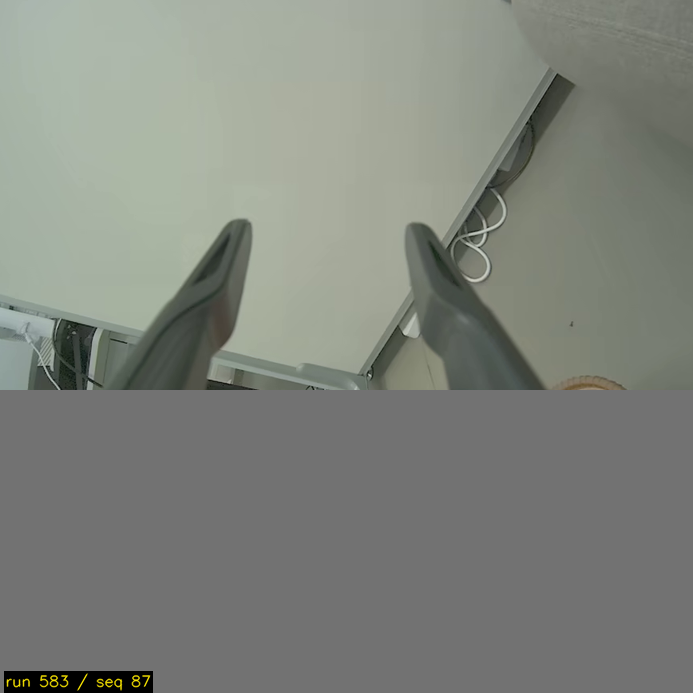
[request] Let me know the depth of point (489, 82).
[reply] roughly 71.3 centimetres
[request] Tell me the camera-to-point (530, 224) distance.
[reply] roughly 74.2 centimetres
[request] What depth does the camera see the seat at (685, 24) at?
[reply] roughly 20.0 centimetres
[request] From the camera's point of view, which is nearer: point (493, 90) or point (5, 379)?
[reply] point (493, 90)
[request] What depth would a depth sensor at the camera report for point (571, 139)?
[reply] roughly 71.3 centimetres
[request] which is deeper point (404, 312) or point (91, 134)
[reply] point (404, 312)
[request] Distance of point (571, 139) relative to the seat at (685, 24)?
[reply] roughly 56.2 centimetres
